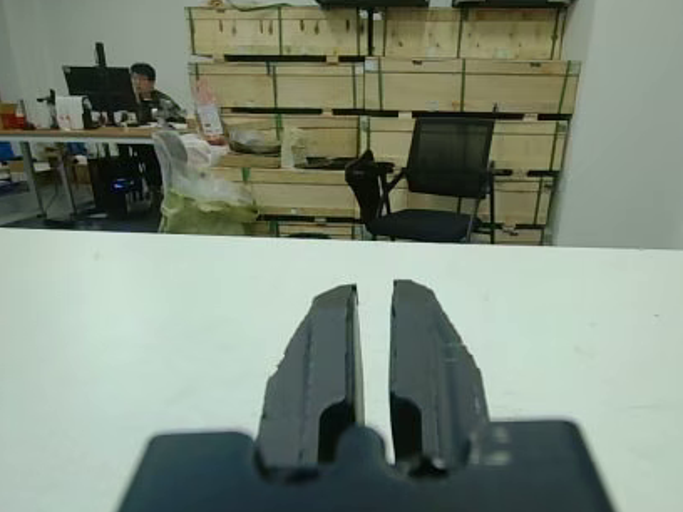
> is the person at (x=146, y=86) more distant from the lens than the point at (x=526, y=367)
yes
